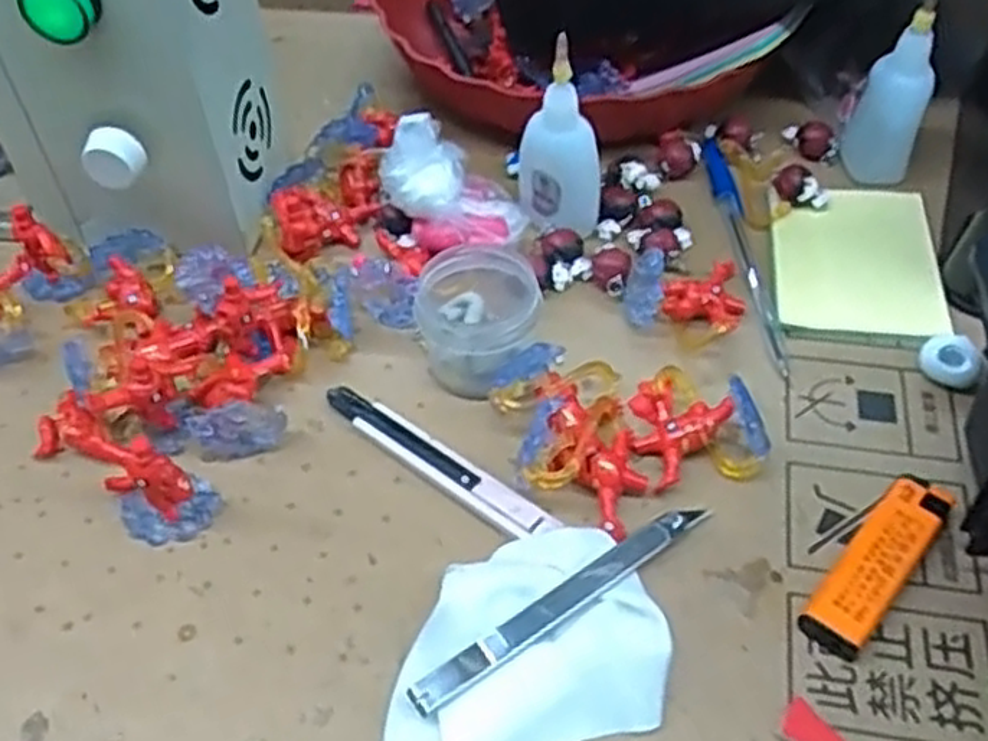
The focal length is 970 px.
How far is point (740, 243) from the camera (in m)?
0.47
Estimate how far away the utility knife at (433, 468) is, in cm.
39.6
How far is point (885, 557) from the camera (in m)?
0.36
